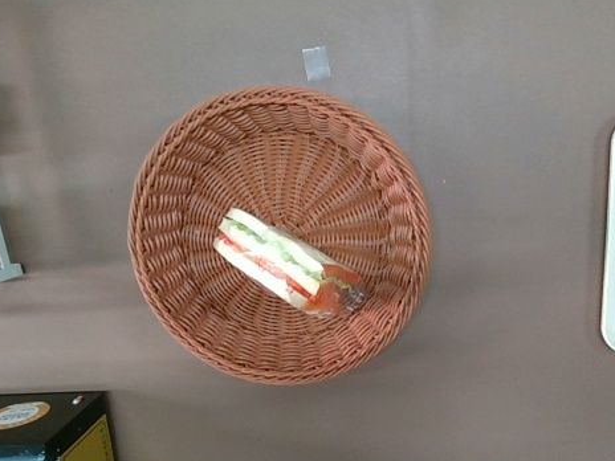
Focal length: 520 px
Operator: Suppose the fingers open to 0.15 meters. Is the basket at pixel column 190, row 309 too wide to slip between them? Reply YES or NO.
Robot: YES
Operator: Direction check: does moving the basket at pixel column 190, row 309 to the sandwich mean going left or right in the image?
Robot: right
